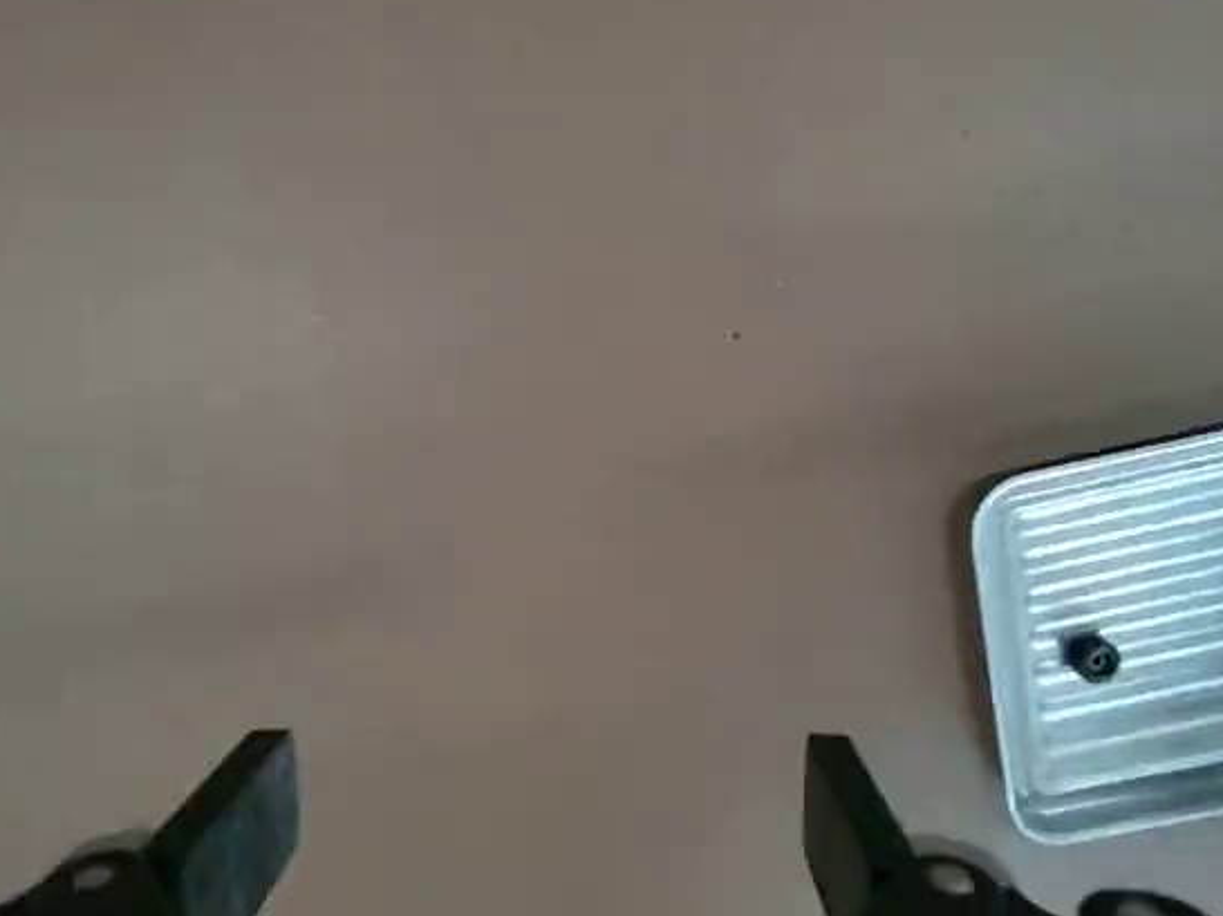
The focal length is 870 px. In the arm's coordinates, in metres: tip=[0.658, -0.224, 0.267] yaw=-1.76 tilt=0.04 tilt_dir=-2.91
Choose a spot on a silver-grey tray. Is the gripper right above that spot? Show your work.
Silver-grey tray: at (1168, 552)
Spot straight below the gripper: (584, 477)
Gap right in the image ~ 0.288 m
Gap up in the image ~ -0.038 m
Image right, in the arm's axes = (cos(yaw), sin(yaw)) = (cos(-1.76), sin(-1.76)) = (-0.188, -0.982)
Image up, in the arm's axes = (-sin(yaw), cos(yaw)) = (0.982, -0.188)
Move = gap right * image right + gap up * image up = 0.288 * (-0.188, -0.982) + (-0.038) * (0.982, -0.188) = (-0.091, -0.276) m
Goal = tip + move = (0.658, -0.224) + (-0.091, -0.276) = (0.567, -0.500) m
Distance to move = sqrt((-0.091)**2 + (-0.276)**2) = 0.291 m
Lined up (within 0.02 m)? 0.291 >= 0.02, so no
